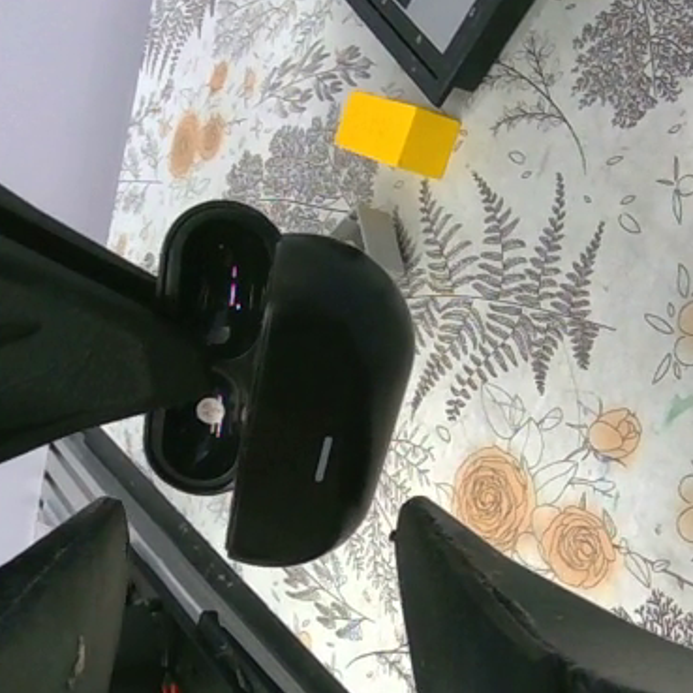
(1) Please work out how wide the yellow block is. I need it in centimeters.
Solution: 2.4 cm
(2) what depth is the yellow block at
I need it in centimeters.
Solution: 32.6 cm
